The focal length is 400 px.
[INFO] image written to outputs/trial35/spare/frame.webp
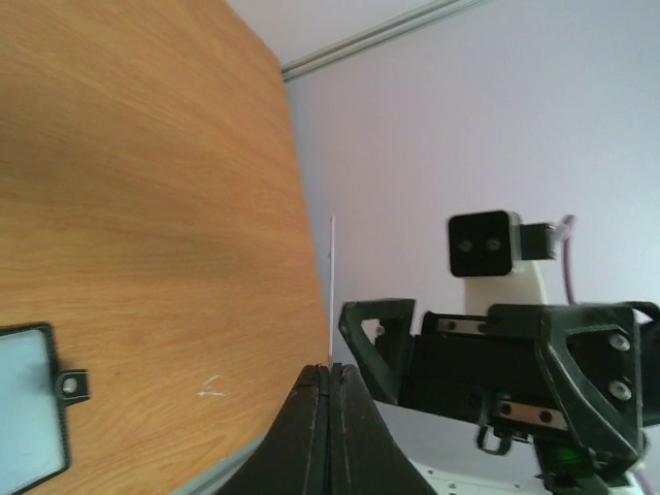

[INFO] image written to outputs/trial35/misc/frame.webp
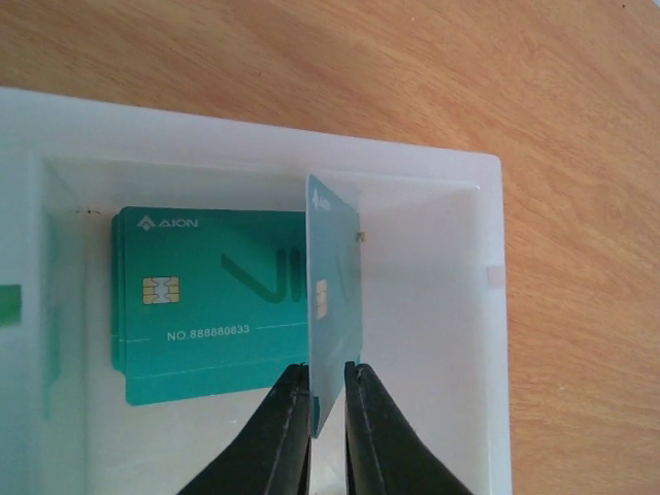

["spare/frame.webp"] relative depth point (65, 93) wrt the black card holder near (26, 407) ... 95 mm
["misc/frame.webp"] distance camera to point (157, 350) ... 129 mm
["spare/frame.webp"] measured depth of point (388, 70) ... 848 mm
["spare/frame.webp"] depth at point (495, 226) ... 248 mm
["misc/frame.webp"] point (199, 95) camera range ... 155 mm
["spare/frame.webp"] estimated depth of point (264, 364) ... 552 mm
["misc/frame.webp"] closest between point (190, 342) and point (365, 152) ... Point (365, 152)
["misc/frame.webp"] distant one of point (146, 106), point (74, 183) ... Point (146, 106)
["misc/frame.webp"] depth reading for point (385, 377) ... 152 mm
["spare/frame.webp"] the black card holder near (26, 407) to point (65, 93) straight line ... 261 mm
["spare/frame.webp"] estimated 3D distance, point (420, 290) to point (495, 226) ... 544 mm
